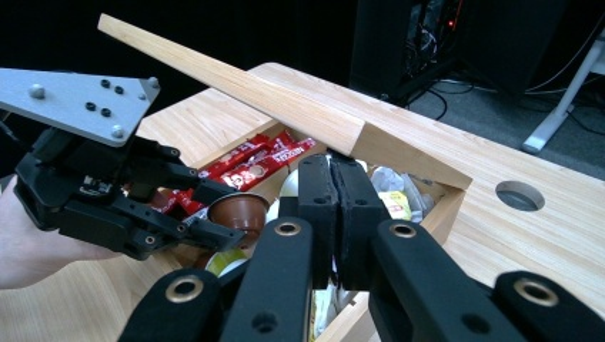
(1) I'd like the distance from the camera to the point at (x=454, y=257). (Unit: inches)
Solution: Estimated at 12 inches.
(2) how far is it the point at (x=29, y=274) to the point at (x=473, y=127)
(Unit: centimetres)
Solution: Just about 170 centimetres.
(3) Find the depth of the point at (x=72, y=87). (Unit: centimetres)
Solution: The camera is 15 centimetres from the point at (x=72, y=87).
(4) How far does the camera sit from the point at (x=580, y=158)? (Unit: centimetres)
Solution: Approximately 131 centimetres.
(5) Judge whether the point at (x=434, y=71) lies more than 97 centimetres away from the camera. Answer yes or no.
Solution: yes
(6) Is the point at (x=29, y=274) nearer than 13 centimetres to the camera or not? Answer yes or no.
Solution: no
